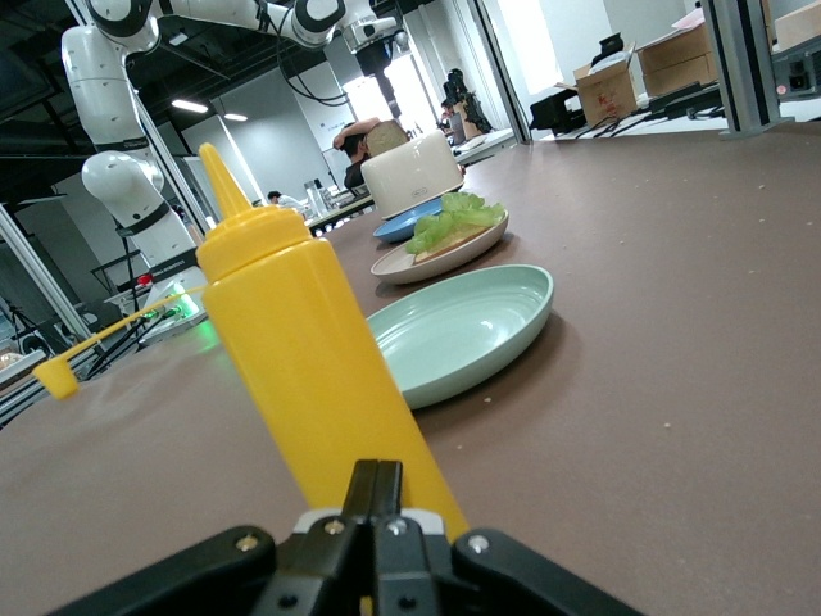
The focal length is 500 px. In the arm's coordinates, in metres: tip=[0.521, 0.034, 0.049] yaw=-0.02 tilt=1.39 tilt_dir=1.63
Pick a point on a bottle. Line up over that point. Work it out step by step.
Bottle: at (277, 298)
Where the gripper would land: (449, 607)
Gap right in the picture: about 0.008 m (as if seen from straight overhead; perspective puts the point's pixel left of the landing spot)
Gap up in the picture: about -0.017 m (as if seen from straight overhead; perspective puts the point's pixel above the landing spot)
Picture right, in the arm's axes = (cos(yaw), sin(yaw)) = (cos(-0.02), sin(-0.02)) = (1.000, -0.020)
Picture up, in the arm's axes = (-sin(yaw), cos(yaw)) = (0.020, 1.000)
Move = gap right * picture right + gap up * picture up = 0.008 * (1.000, -0.020) + (-0.017) * (0.020, 1.000) = (0.008, -0.017) m
Goal = tip + move = (0.521, 0.034) + (0.008, -0.017) = (0.529, 0.017) m
Length of the move = sqrt(0.008^2 + (-0.017)^2) = 0.019 m
Lined up before the move (within 0.02 m)? 0.019 < 0.02, so yes
